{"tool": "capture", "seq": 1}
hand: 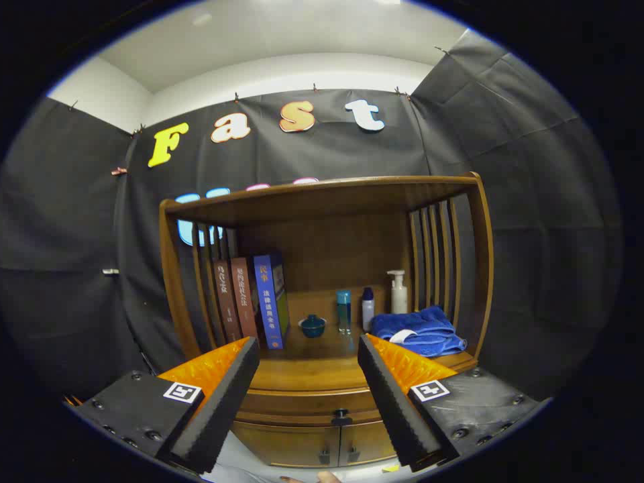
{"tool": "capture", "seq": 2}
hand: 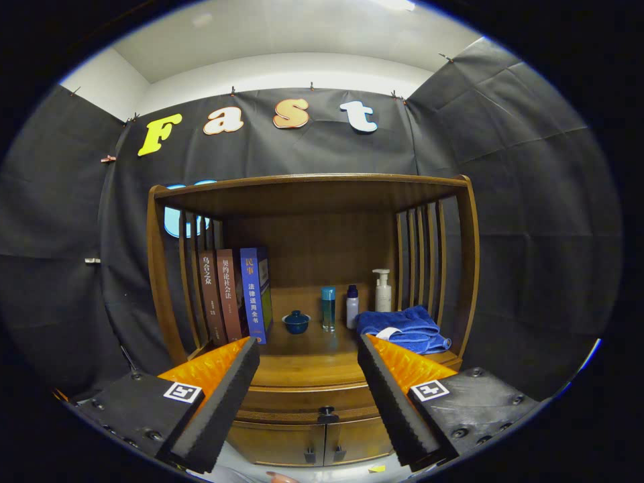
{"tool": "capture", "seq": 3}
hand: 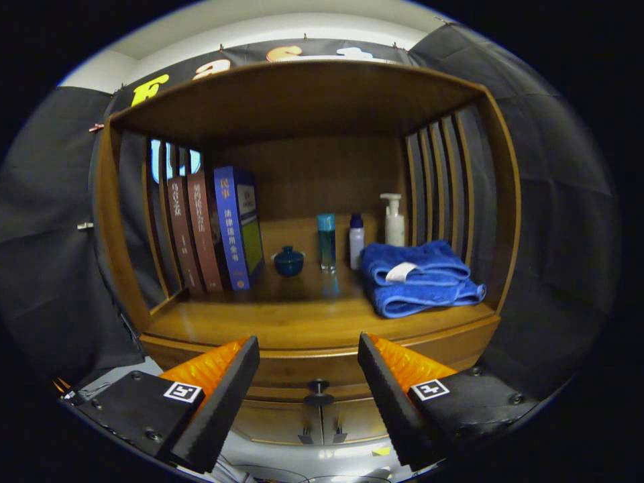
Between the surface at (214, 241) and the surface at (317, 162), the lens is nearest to the surface at (214, 241).
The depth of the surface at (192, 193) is 369 mm.
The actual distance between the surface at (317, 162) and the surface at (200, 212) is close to 322 mm.
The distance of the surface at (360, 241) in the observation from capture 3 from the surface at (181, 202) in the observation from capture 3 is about 397 mm.
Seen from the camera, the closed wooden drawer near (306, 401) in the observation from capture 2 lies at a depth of 287 mm.
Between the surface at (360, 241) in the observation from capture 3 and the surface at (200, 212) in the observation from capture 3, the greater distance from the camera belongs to the surface at (360, 241) in the observation from capture 3.
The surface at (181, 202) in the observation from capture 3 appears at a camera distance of 363 mm.
